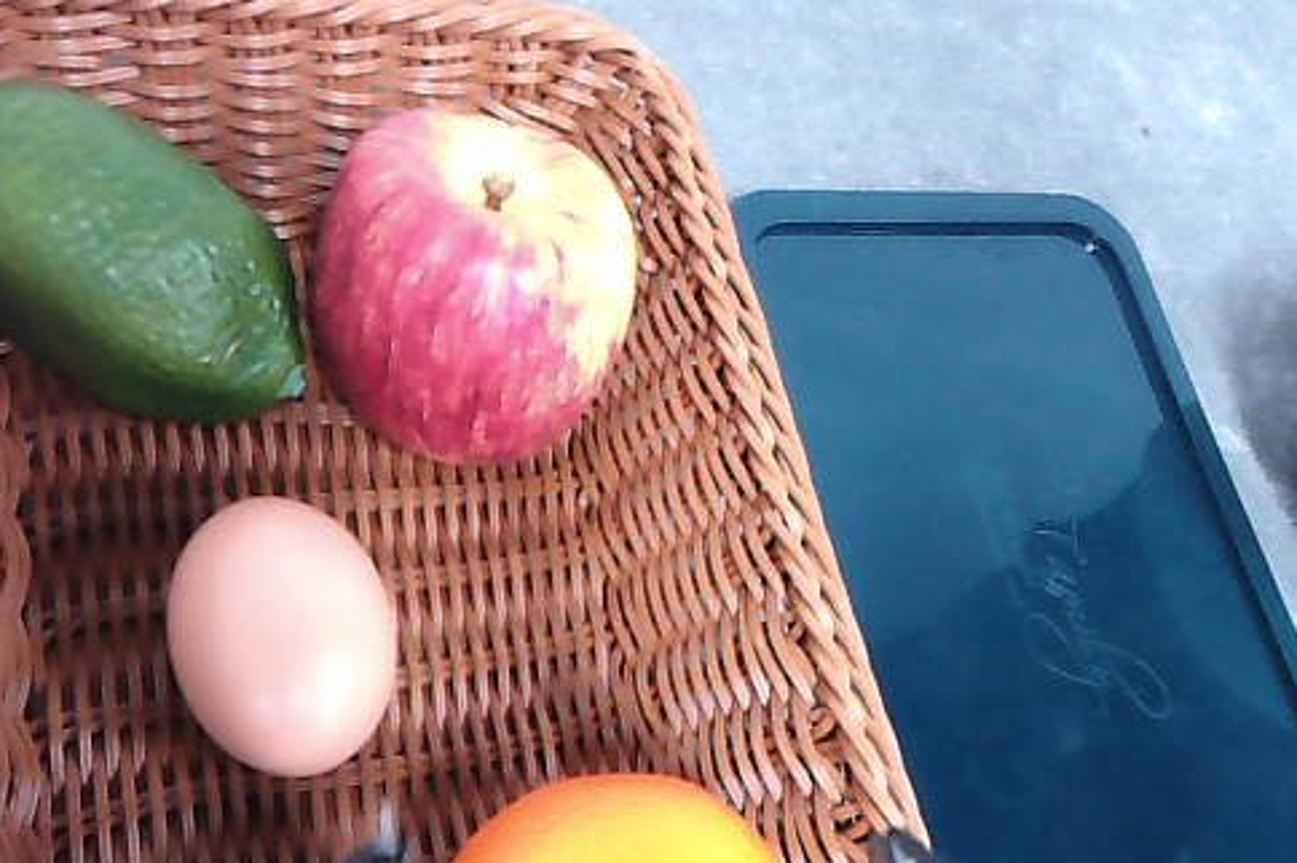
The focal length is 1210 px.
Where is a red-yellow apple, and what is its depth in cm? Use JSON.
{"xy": [475, 242], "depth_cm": 24.7}
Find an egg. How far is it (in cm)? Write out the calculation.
Pixel: (280, 604)
Edges: (281, 499), (281, 773)
Apparent size = 773 - 499 = 274 px
Physical size ~ 5.6 cm
Distance = focal length * physical size / apparent size = 1210 * 5.6 / 274 = 24.7 cm
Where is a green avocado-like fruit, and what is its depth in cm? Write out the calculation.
Pixel: (100, 245)
Edges: (43, 360), (187, 157)
Apparent size = sqrt((187 - 43)**2 + (360 - 157)**2) = 249 px
Physical size ~ 5.3 cm
Distance = focal length * physical size / apparent size = 1210 * 5.3 / 249 = 25.8 cm
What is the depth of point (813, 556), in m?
0.270
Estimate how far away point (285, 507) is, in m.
0.253
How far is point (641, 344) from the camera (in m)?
0.307
